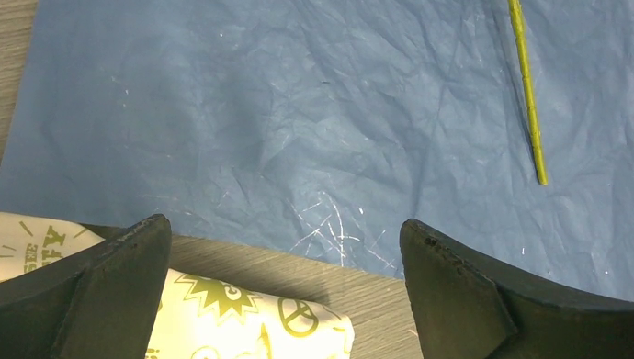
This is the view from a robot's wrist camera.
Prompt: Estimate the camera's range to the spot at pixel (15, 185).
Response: 21.3 cm.

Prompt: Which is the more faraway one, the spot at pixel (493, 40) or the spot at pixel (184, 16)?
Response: The spot at pixel (493, 40).

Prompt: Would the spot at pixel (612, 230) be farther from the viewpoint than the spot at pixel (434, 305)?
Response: Yes.

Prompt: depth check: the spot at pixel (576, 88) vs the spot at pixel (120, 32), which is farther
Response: The spot at pixel (576, 88).

